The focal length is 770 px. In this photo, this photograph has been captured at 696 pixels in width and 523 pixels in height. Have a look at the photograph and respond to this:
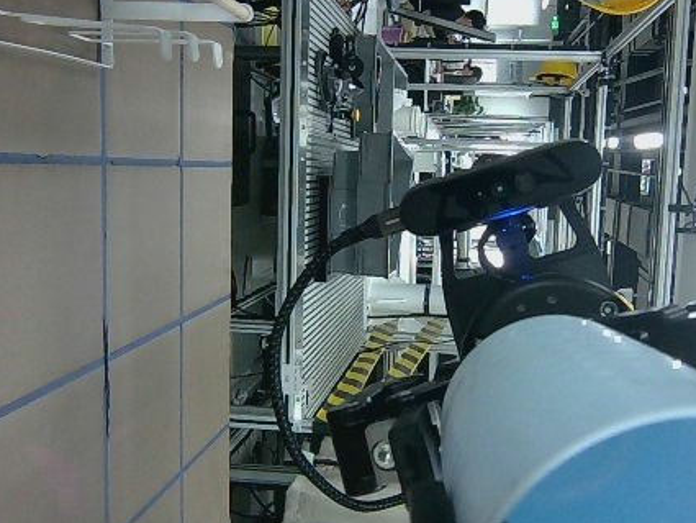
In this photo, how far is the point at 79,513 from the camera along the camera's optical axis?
896mm

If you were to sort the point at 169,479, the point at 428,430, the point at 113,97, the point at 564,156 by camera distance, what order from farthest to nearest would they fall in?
1. the point at 169,479
2. the point at 113,97
3. the point at 564,156
4. the point at 428,430

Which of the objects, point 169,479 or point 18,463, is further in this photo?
point 169,479

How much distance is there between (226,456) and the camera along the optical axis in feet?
4.64

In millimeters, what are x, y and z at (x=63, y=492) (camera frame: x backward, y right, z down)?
(-856, -308, 251)

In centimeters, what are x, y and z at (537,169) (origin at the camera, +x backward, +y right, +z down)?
(-30.1, 7.6, -3.7)

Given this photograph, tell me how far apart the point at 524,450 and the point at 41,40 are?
0.76 m

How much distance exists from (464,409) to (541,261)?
123 millimetres

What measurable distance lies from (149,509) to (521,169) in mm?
942

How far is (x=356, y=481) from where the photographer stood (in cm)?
26.5

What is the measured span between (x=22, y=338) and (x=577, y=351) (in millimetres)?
705

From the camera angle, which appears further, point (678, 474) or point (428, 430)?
point (428, 430)

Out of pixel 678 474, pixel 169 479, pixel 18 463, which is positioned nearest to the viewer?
pixel 678 474

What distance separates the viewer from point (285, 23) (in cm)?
189.1

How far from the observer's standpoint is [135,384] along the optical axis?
1024mm

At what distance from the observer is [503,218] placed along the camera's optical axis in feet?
1.00

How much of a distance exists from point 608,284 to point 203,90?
1014 millimetres

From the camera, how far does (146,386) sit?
1.06 metres

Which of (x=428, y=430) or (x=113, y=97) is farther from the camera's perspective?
(x=113, y=97)

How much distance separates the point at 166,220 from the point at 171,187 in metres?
0.05

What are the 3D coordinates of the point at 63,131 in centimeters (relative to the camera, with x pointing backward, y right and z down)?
(-82.6, -29.9, -13.6)

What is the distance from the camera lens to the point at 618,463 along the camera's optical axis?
183 mm

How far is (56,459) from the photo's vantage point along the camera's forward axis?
0.84 meters
